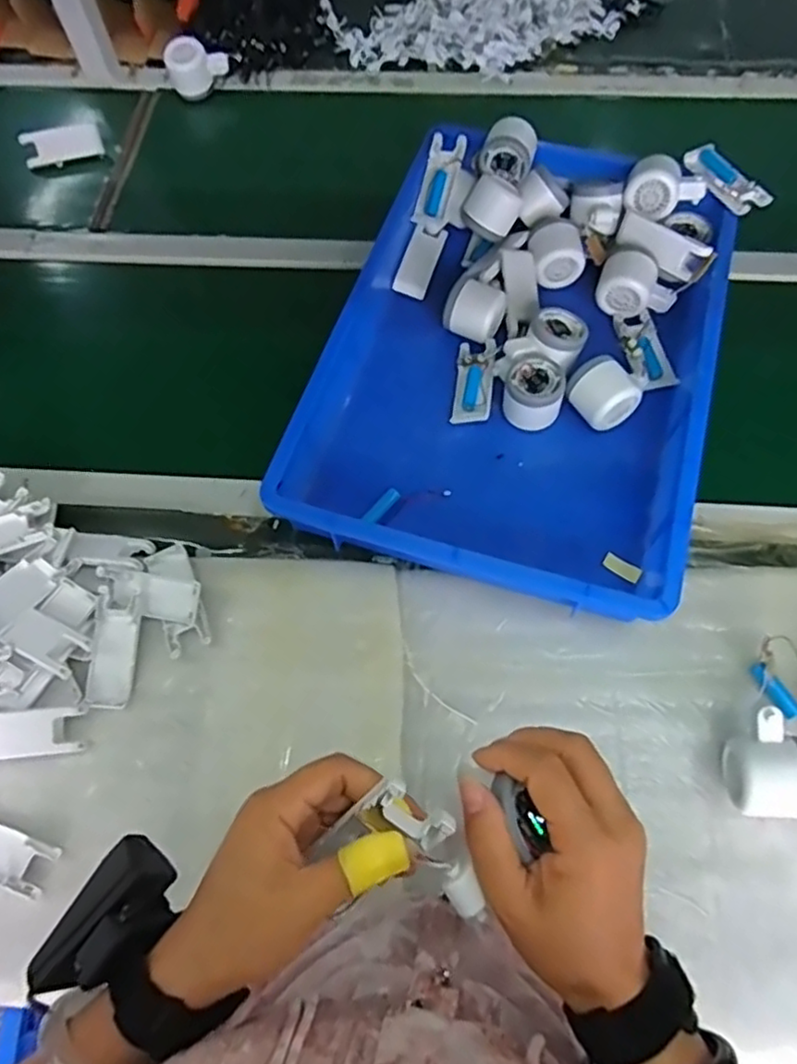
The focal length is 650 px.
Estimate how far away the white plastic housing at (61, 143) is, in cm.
90.0
